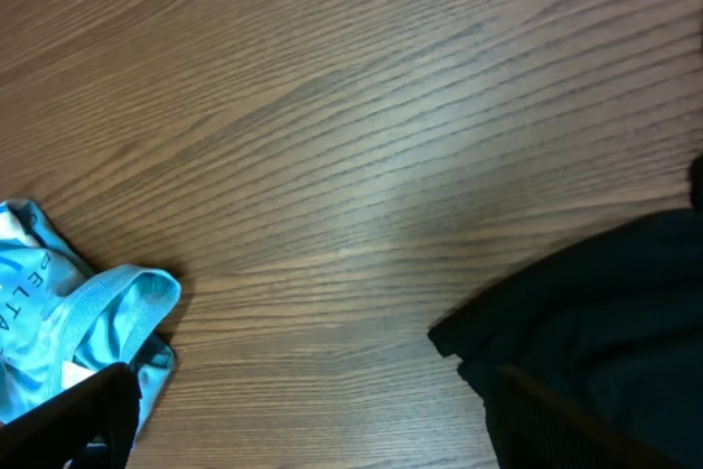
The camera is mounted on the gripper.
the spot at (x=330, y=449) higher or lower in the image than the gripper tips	Lower.
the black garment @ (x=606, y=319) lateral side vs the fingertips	Right.
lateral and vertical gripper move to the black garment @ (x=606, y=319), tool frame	Right by 6.8 inches and down by 3.1 inches.
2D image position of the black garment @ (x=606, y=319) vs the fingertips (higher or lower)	Higher.
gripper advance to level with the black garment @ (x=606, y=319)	5.2 inches.
